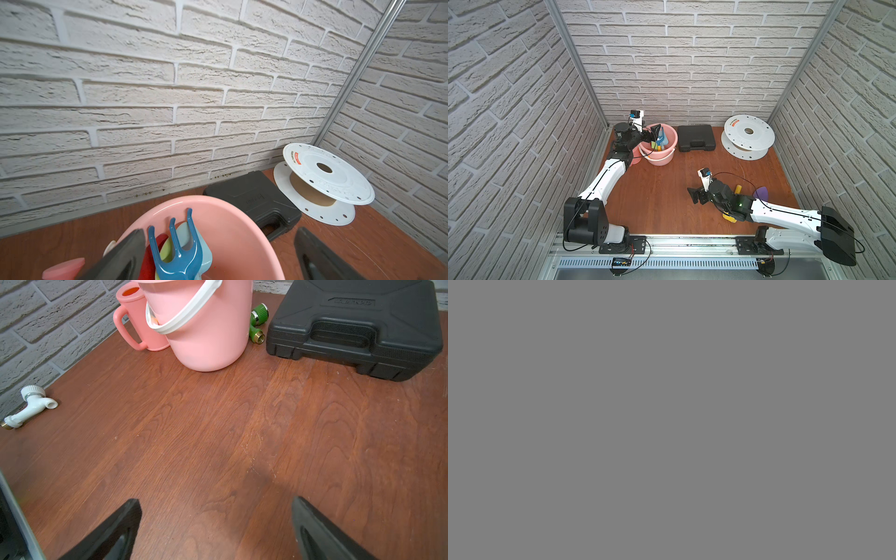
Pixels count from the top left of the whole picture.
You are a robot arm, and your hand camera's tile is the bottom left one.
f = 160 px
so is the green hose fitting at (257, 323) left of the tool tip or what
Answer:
No.
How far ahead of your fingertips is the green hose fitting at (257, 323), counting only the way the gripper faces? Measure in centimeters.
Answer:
37.7
